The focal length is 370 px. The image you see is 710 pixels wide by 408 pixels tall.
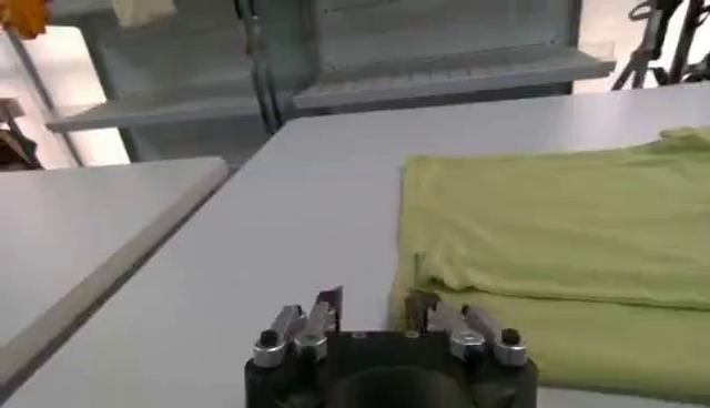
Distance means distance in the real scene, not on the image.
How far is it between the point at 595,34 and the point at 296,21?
3.435 ft

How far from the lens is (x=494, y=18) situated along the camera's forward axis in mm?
1257

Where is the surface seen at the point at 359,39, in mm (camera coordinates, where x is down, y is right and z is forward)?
(-627, 14, 1353)

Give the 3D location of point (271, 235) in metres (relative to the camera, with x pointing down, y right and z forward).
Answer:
(0.026, -0.080, 0.347)

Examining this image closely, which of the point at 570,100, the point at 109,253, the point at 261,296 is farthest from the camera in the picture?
the point at 570,100

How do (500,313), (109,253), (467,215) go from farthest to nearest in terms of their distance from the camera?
(109,253)
(467,215)
(500,313)

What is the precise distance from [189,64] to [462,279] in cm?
160.1

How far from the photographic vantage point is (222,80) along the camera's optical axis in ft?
4.967

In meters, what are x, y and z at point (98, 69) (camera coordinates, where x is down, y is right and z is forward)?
(-0.592, -1.097, 1.543)

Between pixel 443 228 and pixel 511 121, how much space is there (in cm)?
29.5

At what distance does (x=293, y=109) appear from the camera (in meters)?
1.155

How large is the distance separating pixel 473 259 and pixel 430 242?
0.124 ft

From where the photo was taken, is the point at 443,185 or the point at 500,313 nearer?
the point at 500,313

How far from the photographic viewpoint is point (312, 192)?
415 mm

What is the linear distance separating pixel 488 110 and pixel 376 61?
909 millimetres

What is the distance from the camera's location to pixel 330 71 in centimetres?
141.1

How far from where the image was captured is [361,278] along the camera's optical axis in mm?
276

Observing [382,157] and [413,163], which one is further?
[382,157]

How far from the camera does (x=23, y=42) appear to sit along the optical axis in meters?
1.805

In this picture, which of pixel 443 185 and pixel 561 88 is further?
pixel 561 88

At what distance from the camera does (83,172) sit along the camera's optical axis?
0.587 metres

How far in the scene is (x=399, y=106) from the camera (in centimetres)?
140.8

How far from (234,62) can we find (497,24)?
100.6 cm
